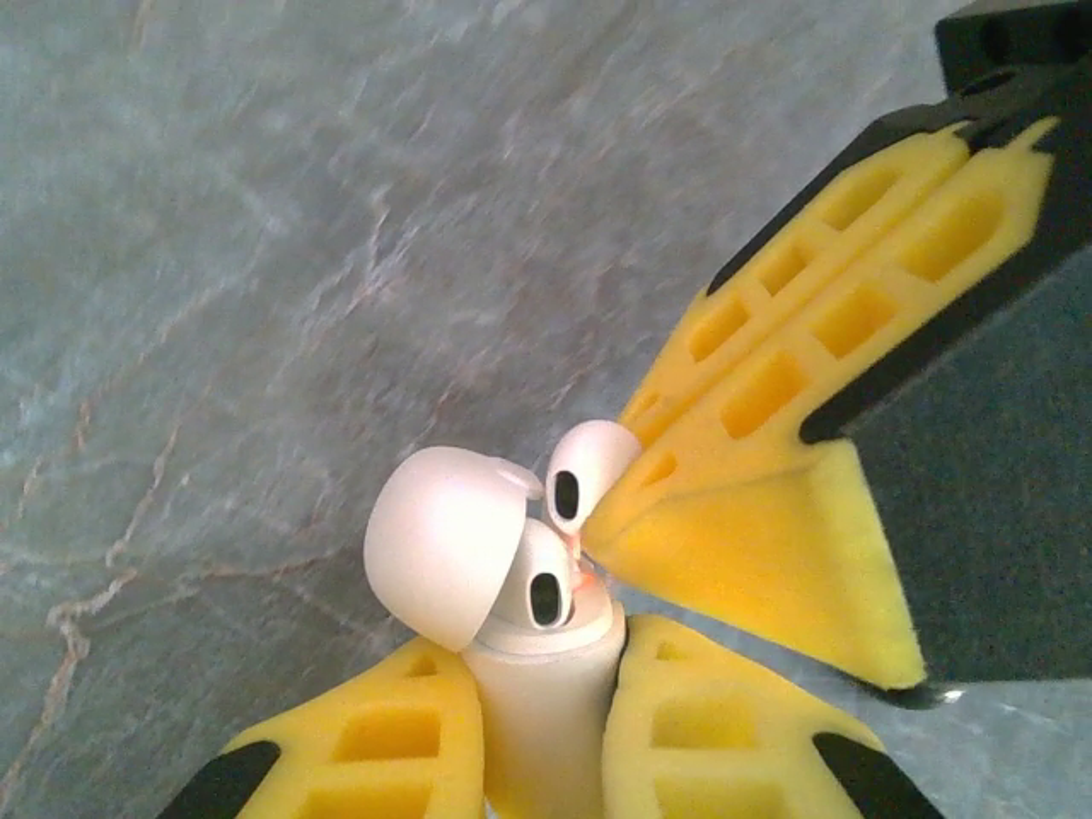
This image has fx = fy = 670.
Give me the longest visible dimension of the earbuds.
=> 0.015 m
Straight-line distance, the earbuds located at [587, 478] to the charging case located at [521, 700]?
Options: 0.027 m | 0.055 m
=> 0.027 m
